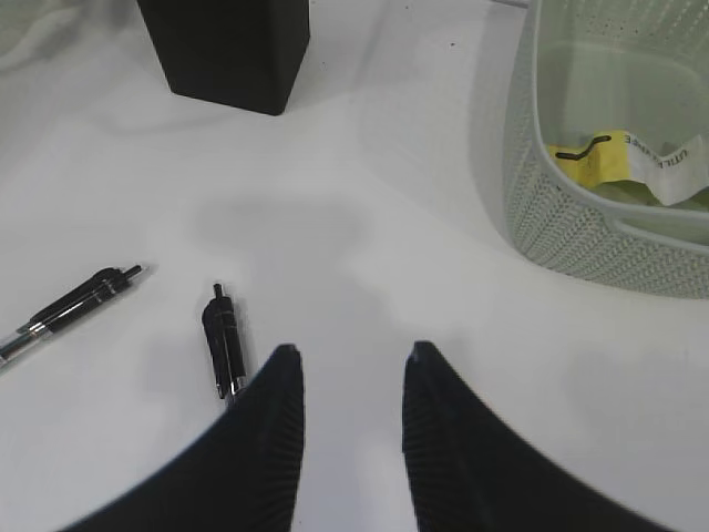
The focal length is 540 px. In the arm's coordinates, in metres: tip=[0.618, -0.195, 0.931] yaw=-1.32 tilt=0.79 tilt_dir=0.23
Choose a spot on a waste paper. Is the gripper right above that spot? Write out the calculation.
Waste paper: at (632, 161)
Spot straight below the gripper: (340, 411)
Gap right in the picture ≈ 0.159 m
Gap up in the picture ≈ 0.129 m
Picture right, in the arm's axes = (cos(yaw), sin(yaw)) = (cos(-1.32), sin(-1.32)) = (0.248, -0.969)
Picture up, in the arm's axes = (-sin(yaw), cos(yaw)) = (0.969, 0.248)
Move = gap right · picture right + gap up · picture up = 0.159 · (0.248, -0.969) + 0.129 · (0.969, 0.248) = (0.164, -0.122) m
New position = tip + move = (0.618, -0.195) + (0.164, -0.122) = (0.782, -0.317) m
Length of the move = √(0.164² + (-0.122)²) = 0.204 m
Lined up (within 0.02 m)? 0.204 ≥ 0.02, so no
